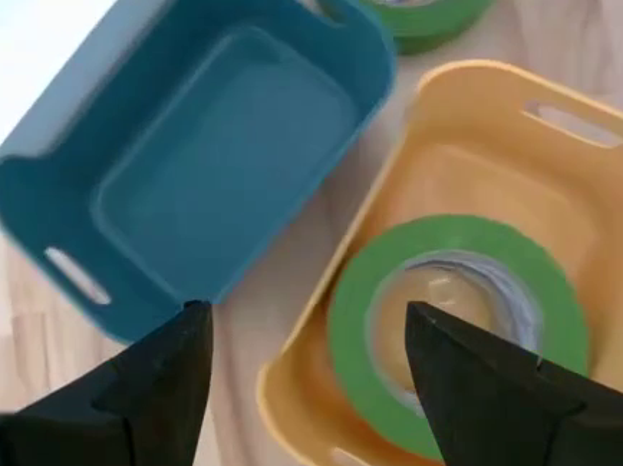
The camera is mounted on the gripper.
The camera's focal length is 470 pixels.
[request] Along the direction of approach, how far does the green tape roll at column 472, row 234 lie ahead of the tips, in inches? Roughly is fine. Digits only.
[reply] 5
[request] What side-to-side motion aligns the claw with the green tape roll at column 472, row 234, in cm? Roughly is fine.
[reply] 9 right
